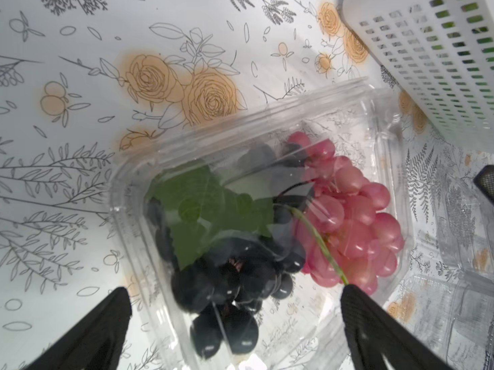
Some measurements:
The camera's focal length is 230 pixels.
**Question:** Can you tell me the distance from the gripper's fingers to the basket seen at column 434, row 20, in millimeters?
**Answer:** Approx. 215 millimeters

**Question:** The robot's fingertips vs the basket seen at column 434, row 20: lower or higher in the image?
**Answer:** Lower

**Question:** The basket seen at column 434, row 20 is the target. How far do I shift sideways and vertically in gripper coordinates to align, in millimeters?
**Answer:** Right 143 millimeters and up 102 millimeters

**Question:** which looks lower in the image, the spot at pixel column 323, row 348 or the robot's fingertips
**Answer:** The spot at pixel column 323, row 348

